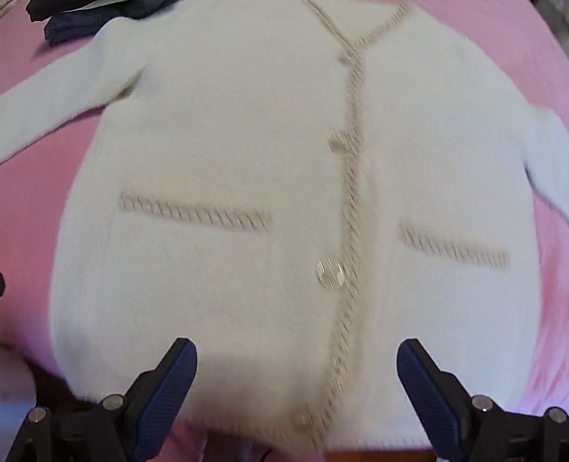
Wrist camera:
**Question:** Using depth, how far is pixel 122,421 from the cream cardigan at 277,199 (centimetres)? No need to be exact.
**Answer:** about 23 centimetres

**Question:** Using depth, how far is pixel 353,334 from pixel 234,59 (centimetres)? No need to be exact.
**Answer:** about 34 centimetres

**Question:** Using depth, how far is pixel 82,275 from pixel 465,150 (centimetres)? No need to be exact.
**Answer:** about 44 centimetres

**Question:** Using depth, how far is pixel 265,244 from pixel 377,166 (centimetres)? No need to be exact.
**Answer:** about 14 centimetres

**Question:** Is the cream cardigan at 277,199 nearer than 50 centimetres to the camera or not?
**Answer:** yes

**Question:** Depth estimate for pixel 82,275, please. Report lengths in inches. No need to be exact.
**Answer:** about 9 inches

